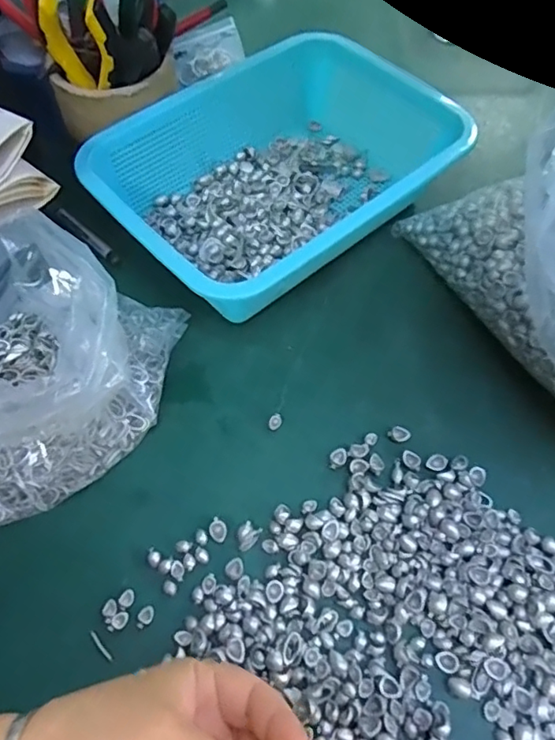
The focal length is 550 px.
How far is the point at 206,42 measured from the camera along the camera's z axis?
57.2cm

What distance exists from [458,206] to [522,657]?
30.6 cm

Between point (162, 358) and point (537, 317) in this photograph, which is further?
point (162, 358)

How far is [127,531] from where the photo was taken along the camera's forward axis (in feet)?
1.094

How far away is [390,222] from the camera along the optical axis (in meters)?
0.463

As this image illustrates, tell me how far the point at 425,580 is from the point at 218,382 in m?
0.185

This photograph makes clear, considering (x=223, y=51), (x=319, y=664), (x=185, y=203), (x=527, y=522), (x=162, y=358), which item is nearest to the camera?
(x=319, y=664)

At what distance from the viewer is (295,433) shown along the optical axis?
0.371 meters

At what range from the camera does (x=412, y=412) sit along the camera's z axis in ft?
1.231

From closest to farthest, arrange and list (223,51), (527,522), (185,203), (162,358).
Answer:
1. (527,522)
2. (162,358)
3. (185,203)
4. (223,51)

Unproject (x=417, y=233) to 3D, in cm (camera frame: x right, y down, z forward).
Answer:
(11.1, -10.9, 43.9)

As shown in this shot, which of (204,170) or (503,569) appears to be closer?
(503,569)

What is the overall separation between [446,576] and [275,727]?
140mm

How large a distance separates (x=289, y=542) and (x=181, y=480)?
7.9 cm

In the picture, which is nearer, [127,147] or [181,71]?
[127,147]

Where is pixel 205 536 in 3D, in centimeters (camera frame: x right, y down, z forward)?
(-4.3, 10.0, 33.1)

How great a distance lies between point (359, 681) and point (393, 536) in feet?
0.262

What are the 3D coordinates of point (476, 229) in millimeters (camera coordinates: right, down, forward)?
(142, -100, 395)

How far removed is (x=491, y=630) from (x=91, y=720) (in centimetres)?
20.3

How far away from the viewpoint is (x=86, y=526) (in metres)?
0.337

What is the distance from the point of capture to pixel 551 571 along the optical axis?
31.8cm

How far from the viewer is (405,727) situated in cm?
28.1

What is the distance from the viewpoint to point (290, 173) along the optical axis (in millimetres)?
479
